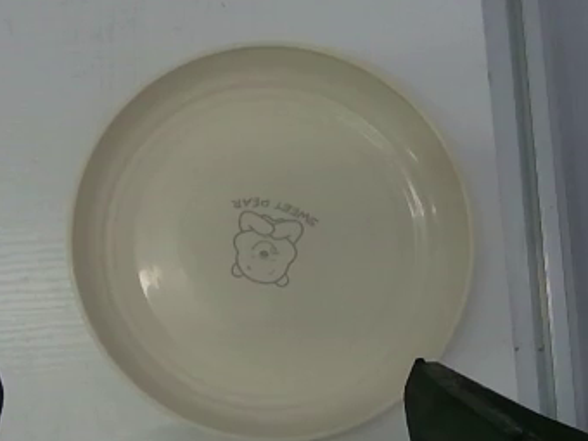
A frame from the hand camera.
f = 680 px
* **the cream plate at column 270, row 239 ahead of fingertips along the gripper's axis:** 6.5 inches
